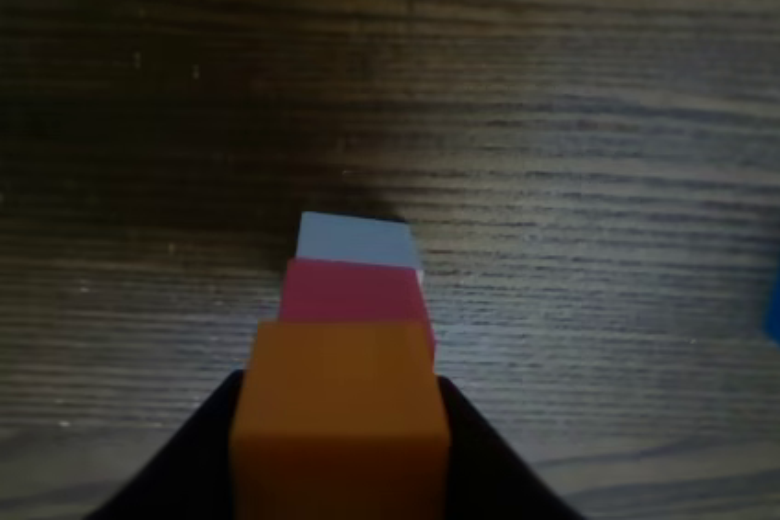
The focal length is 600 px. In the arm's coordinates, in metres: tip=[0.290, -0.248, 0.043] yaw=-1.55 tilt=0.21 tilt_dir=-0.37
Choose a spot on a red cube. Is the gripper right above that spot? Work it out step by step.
Red cube: at (355, 294)
Where the gripper would land: (334, 411)
Offset right in the image ≈ 0.004 m
Offset up in the image ≈ 0.014 m
Image right, in the arm's axes = (cos(yaw), sin(yaw)) = (cos(-1.55), sin(-1.55)) = (0.021, -1.000)
Image up, in the arm's axes = (-sin(yaw), cos(yaw)) = (1.000, 0.021)
Move = offset right × image right + offset up × image up = 0.004 × (0.021, -1.000) + 0.014 × (1.000, 0.021) = (0.014, -0.004) m
New position = tip + move = (0.290, -0.248) + (0.014, -0.004) = (0.304, -0.252) m
Length of the move = √(0.014² + (-0.004)²) = 0.015 m
Lined up (within 0.02 m)? 0.015 < 0.02, so yes
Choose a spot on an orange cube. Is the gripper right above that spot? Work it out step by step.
Orange cube: at (337, 423)
Where the gripper would land: (334, 411)
Offset right in the image ≈ 0.000 m
Offset up in the image ≈ 0.013 m (measured in the arm's xy plane; from this camera angle, the point appears below the landing spot)
Image right, in the arm's axes = (cos(yaw), sin(yaw)) = (cos(-1.55), sin(-1.55)) = (0.021, -1.000)
Image up, in the arm's axes = (-sin(yaw), cos(yaw)) = (1.000, 0.021)
Move = offset right × image right + offset up × image up = 0.000 × (0.021, -1.000) + 0.013 × (1.000, 0.021) = (0.013, 0.000) m
New position = tip + move = (0.290, -0.248) + (0.013, 0.000) = (0.303, -0.248) m
Length of the move = √(0.013² + 0.000²) = 0.013 m
Lined up (within 0.02 m)? 0.013 < 0.02, so yes
